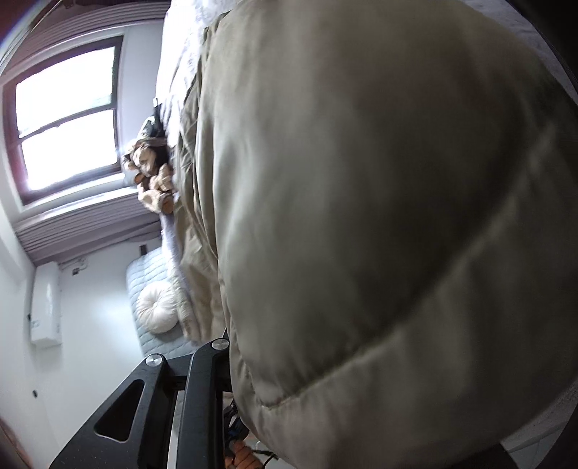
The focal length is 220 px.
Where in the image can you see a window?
[68, 115]

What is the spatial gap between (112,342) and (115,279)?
2.056 ft

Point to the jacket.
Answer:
(379, 216)

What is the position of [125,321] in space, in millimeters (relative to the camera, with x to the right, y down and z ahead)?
(-1306, 616, 1439)

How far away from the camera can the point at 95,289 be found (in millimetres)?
1478

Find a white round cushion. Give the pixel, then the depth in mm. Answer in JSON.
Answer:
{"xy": [156, 307], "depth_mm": 1277}

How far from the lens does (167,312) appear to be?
1256mm

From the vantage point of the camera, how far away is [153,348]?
46.88 inches

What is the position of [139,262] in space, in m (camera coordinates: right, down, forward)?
(-1.283, 0.135, 1.690)

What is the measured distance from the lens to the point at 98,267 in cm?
162.2

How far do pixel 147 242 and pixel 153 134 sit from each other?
1658 mm

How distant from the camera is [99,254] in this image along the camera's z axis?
1.706 m

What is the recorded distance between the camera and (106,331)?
4.246 ft

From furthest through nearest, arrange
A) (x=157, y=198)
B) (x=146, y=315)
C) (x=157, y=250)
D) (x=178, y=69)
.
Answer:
1. (x=157, y=250)
2. (x=146, y=315)
3. (x=157, y=198)
4. (x=178, y=69)

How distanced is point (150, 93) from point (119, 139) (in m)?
0.507

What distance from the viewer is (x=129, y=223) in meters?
1.867

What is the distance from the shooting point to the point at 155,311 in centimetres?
125.8

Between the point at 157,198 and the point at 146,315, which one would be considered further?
the point at 146,315

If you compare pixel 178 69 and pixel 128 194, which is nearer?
pixel 178 69

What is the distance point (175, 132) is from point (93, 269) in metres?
1.905
